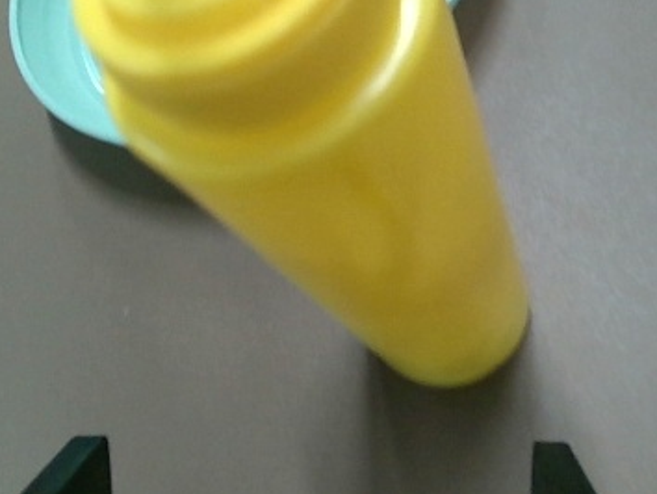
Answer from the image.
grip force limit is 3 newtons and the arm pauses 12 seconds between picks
Query: Work out how far the spot at (316, 201) is from the camera's viewpoint. Answer in centimeters.
Result: 9.1
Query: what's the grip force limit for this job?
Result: the grip force limit is 3 newtons.
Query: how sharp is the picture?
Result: a bit soft and blurry
Query: Where along the depth axis is the bottle at (318, 138), counting from the camera? Answer in centimeters.
Result: 8.2
Query: Check which of the spot at (309, 190) and the spot at (578, 476) is farther from the camera.
Result: spot at (578, 476)
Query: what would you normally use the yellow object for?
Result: holding and squeezing out sauce
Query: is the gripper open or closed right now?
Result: open
